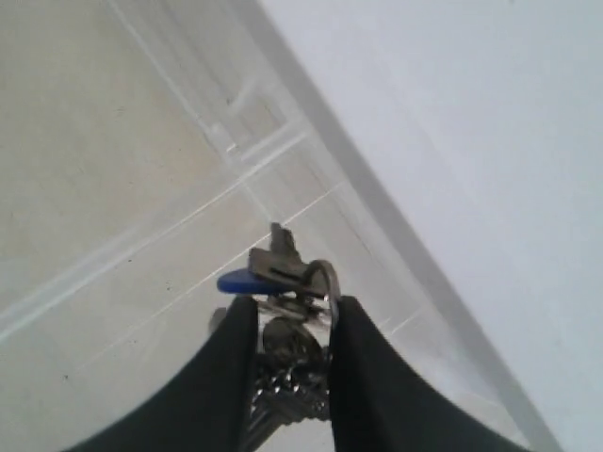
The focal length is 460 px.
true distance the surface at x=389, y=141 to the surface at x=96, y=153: 0.258 m
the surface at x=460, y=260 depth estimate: 0.130 m
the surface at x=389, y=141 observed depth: 0.125 m
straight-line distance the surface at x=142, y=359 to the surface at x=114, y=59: 0.210 m
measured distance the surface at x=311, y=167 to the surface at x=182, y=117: 0.104 m
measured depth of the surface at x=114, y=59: 0.330 m
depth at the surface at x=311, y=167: 0.367 m
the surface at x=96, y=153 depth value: 0.322 m
